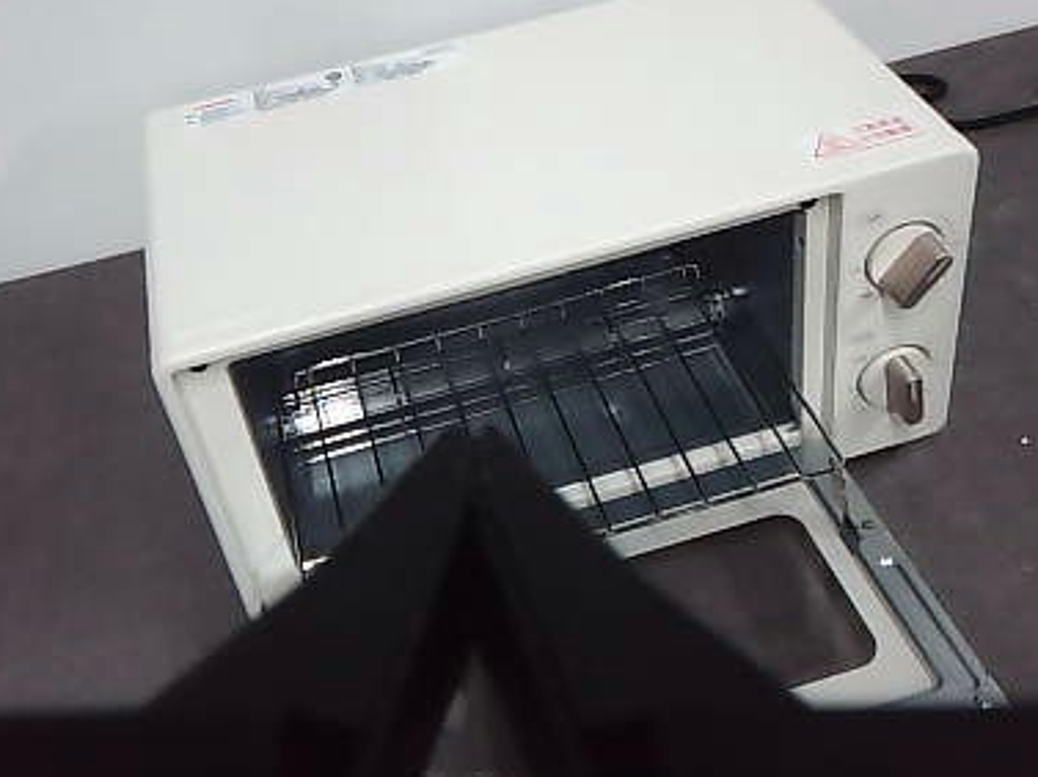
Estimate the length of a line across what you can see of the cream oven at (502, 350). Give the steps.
True size ≈ 37.1 cm
Edges: (155, 365), (955, 332)
Apparent size = sqrt((955 - 155)^2 + (365 - 332)^2) = 801 px
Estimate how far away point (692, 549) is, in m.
0.640
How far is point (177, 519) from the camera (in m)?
0.708
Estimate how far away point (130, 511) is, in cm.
71.9
